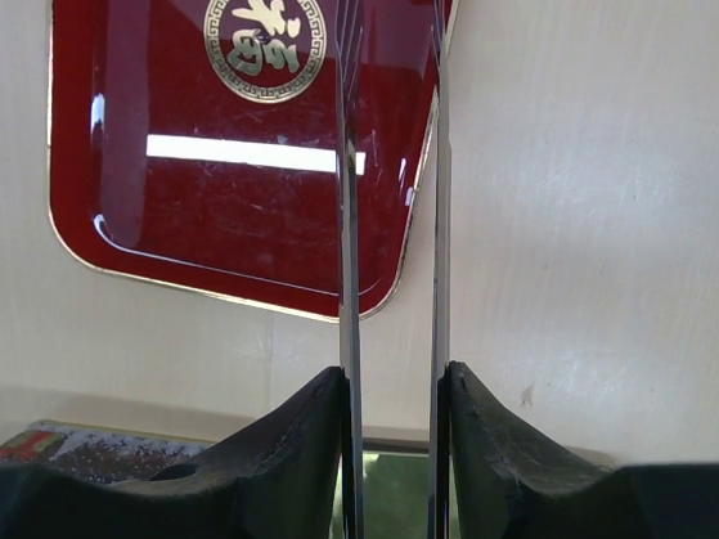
Does the part of the red tray near (196, 140) fall inside the right half of the frame?
No.
If you stood beside the camera facing the same way as the lens, which side is the red tray near (196, 140) on, right or left?
Left.
